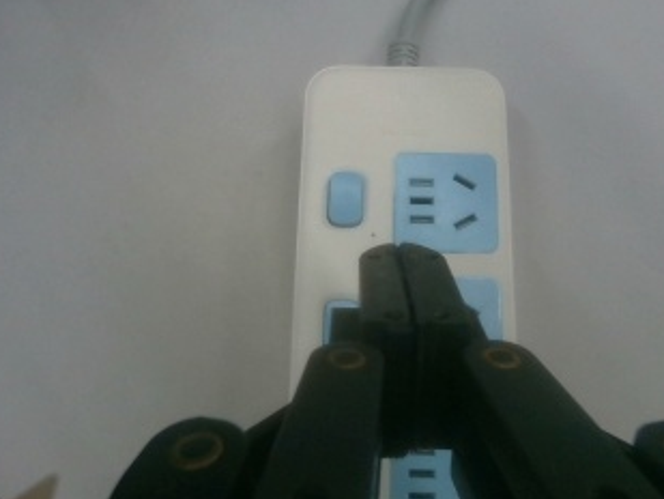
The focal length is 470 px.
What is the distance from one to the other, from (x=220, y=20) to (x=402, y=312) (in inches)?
6.95

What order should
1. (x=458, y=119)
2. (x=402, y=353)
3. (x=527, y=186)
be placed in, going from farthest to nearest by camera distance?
(x=527, y=186)
(x=458, y=119)
(x=402, y=353)

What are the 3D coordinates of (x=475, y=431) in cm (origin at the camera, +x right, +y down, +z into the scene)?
(2.0, 2.5, 6.4)

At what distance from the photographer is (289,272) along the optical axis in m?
0.181

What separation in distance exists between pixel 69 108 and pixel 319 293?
137 millimetres

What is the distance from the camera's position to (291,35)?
201 mm

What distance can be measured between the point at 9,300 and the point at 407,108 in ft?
0.544

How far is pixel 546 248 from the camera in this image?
0.177 m

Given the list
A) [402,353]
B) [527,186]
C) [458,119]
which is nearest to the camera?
[402,353]

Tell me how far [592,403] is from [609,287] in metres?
0.044

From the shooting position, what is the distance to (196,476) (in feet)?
0.174

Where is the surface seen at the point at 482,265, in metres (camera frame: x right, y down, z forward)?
(0.048, 0.005, 0.147)

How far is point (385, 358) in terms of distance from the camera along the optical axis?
7.7 cm

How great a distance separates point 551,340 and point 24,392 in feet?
0.642

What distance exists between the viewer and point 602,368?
167 mm

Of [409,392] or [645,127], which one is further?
[645,127]

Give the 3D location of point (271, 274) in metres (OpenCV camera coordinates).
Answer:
(-0.023, 0.010, 0.182)

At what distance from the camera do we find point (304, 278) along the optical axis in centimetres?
15.1

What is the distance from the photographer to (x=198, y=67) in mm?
201

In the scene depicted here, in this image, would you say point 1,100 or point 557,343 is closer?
point 557,343

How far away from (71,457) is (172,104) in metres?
0.140

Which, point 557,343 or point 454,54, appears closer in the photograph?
point 557,343

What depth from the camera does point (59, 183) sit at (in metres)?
0.193
